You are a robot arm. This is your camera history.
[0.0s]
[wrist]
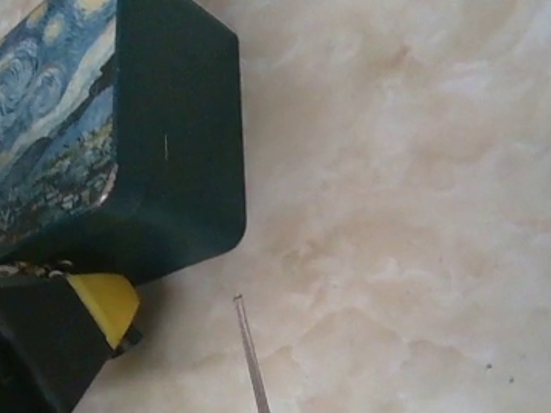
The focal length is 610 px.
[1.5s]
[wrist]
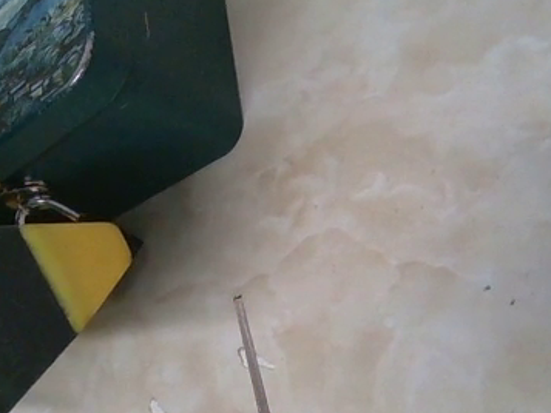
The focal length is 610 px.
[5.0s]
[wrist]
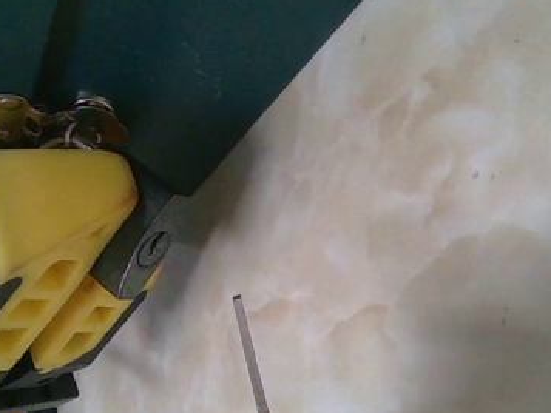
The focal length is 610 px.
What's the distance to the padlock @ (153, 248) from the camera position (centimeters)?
16.8 cm
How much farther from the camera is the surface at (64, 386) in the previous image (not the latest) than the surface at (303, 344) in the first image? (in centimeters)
4.2 cm
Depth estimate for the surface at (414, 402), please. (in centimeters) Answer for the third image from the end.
20.0 cm
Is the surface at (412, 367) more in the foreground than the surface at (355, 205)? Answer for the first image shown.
yep
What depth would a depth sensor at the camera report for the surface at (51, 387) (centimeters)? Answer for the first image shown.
22.5 cm
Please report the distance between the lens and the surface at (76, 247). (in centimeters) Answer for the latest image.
14.1 cm
